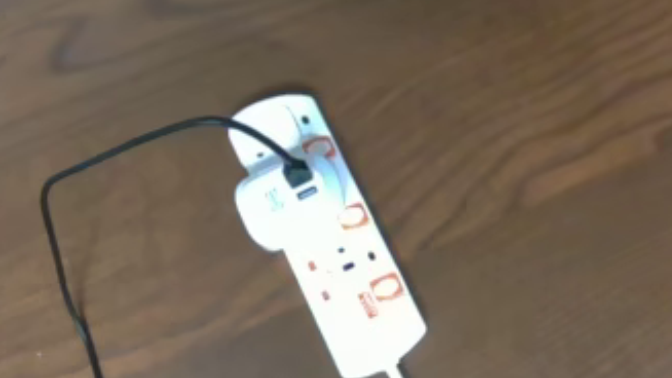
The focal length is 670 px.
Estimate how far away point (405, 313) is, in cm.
45.5
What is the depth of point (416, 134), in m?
0.495
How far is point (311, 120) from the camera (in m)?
0.480
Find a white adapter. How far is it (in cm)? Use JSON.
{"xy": [307, 220], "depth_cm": 44.6}
